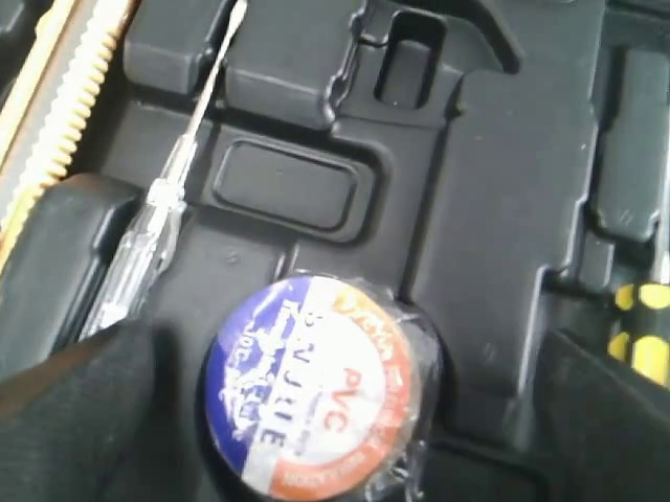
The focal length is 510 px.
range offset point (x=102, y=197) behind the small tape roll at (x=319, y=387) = 2.0 cm
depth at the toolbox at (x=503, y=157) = 14.5 cm
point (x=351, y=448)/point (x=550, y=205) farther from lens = point (x=550, y=205)
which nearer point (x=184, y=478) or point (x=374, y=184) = point (x=184, y=478)
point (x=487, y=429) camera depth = 13.2 cm
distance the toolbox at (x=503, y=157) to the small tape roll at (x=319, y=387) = 8.0 cm
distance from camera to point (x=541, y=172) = 14.4 cm
